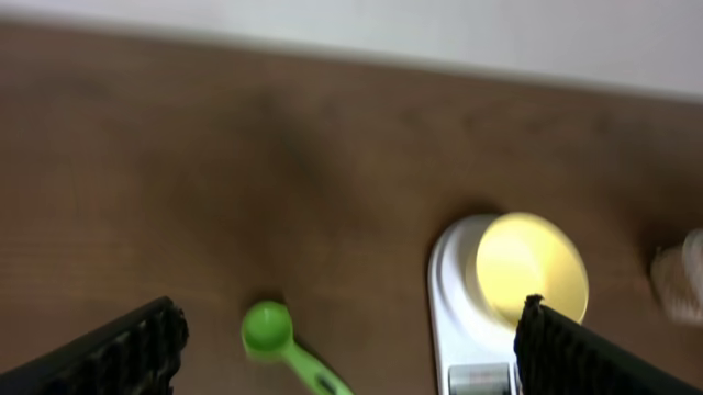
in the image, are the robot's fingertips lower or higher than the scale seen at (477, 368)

higher

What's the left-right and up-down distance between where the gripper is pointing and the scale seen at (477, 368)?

right: 0.124 metres, down: 0.239 metres

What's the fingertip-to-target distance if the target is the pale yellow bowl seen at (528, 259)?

0.355 metres

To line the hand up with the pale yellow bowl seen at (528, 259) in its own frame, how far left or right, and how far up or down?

right: 0.192 metres, down: 0.161 metres

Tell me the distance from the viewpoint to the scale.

0.356 metres

